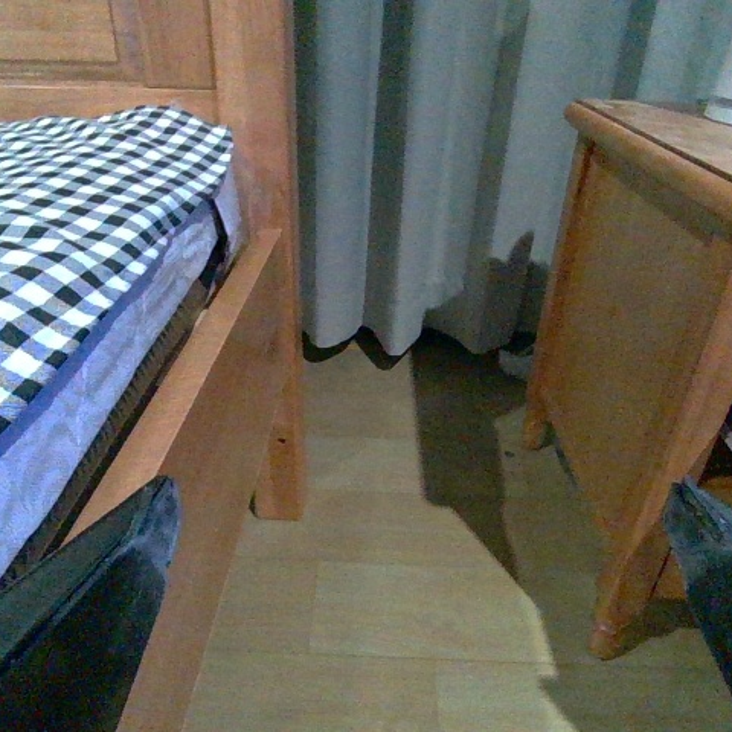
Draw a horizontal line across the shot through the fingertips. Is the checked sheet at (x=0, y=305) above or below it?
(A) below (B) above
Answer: (B)
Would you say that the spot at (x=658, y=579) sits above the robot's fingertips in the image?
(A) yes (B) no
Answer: (B)
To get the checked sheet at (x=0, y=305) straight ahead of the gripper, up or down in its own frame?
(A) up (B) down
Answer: (B)
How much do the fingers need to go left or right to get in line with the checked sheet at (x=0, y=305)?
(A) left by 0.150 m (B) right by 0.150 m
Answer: (A)
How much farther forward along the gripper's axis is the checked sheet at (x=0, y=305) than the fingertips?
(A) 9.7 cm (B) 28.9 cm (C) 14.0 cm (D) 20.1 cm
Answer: (C)
